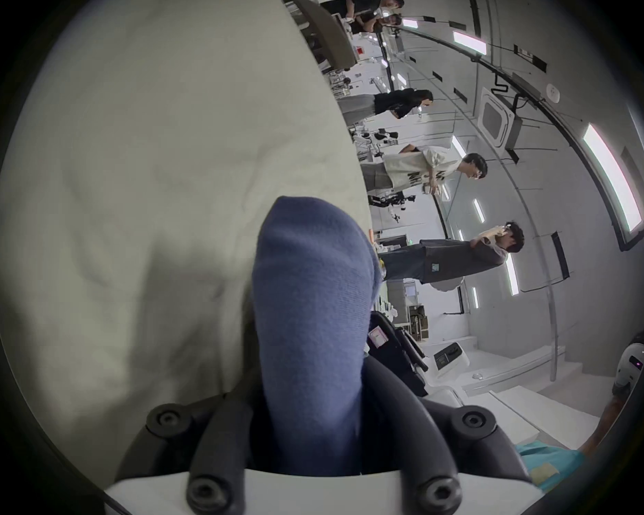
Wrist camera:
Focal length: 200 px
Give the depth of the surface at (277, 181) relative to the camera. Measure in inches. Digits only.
6.8

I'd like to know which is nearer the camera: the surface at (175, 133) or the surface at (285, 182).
surface at (175, 133)

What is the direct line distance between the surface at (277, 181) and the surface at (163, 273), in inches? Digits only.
5.2

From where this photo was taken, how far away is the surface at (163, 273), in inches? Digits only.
2.7

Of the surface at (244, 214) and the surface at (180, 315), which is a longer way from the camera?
surface at (244, 214)

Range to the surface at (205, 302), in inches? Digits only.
3.6

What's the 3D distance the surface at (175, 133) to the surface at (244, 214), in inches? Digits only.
2.8

